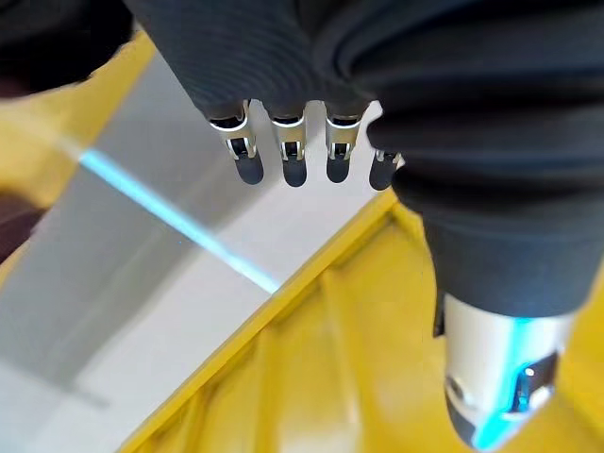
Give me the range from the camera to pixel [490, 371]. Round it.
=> About 7 cm from the camera.
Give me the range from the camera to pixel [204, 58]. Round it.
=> About 8 cm from the camera.
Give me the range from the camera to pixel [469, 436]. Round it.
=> About 8 cm from the camera.
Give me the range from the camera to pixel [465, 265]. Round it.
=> About 7 cm from the camera.
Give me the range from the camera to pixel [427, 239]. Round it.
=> About 7 cm from the camera.
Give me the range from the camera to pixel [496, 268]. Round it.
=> About 6 cm from the camera.
